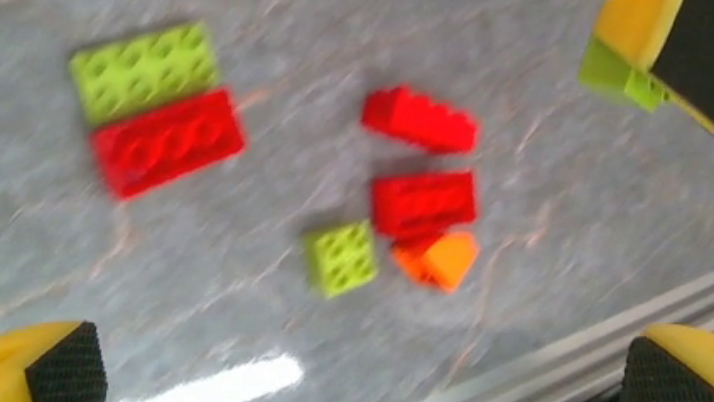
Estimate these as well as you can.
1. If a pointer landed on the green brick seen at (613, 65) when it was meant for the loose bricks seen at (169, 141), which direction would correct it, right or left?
left
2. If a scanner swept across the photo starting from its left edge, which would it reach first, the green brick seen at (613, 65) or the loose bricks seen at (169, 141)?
the loose bricks
